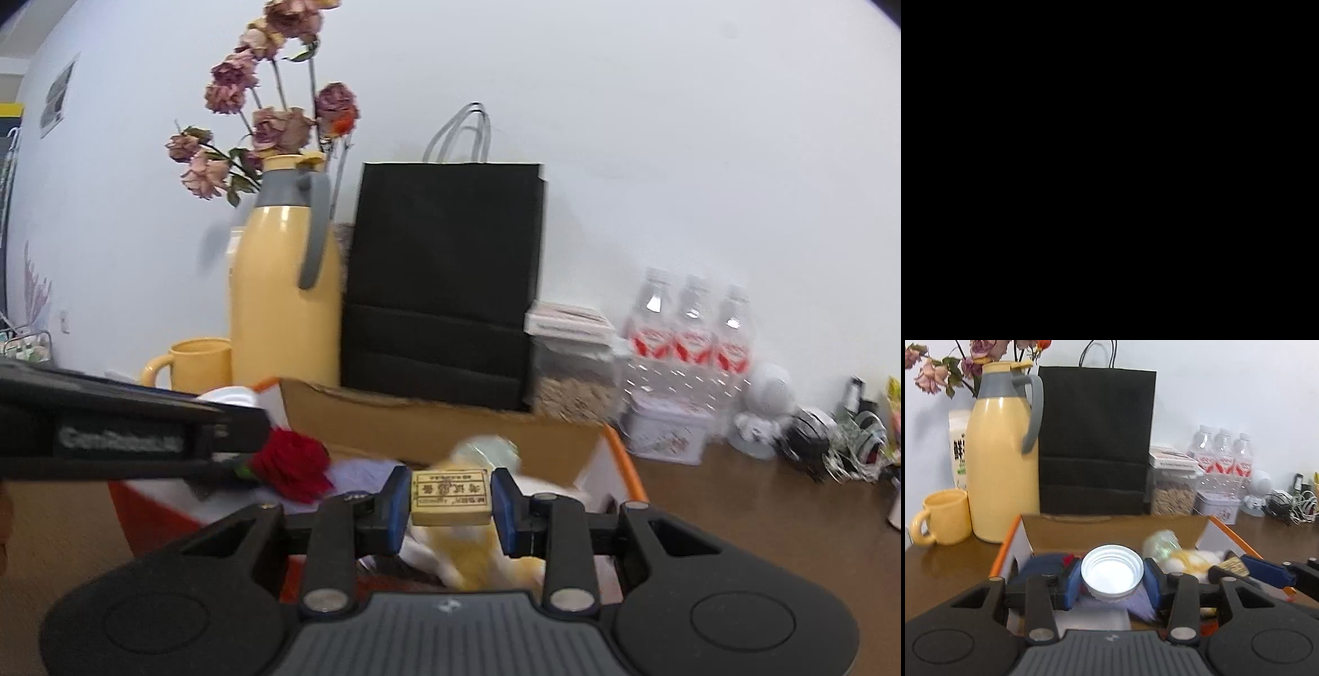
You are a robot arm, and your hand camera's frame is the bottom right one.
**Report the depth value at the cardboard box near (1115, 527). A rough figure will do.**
Approx. 388 millimeters.

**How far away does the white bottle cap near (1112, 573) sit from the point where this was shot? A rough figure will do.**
Approx. 135 millimeters.

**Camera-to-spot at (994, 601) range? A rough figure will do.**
Approx. 76 millimeters.

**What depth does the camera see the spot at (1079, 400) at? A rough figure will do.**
Approx. 468 millimeters.

